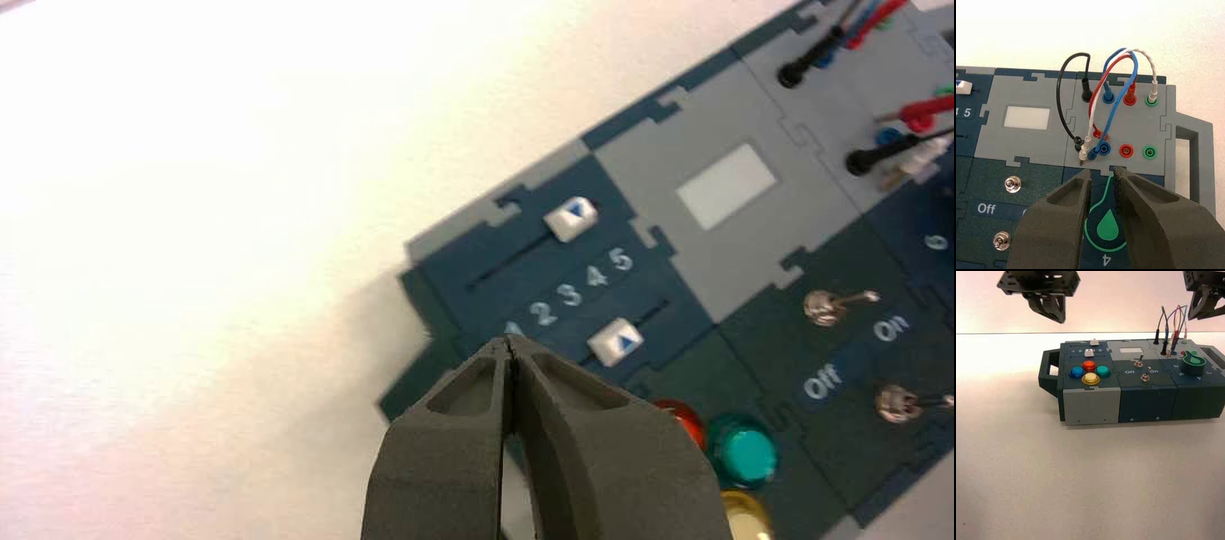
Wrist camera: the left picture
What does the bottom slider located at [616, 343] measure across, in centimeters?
2.0 centimeters.
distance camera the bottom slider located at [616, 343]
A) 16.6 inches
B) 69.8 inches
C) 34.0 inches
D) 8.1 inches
D) 8.1 inches
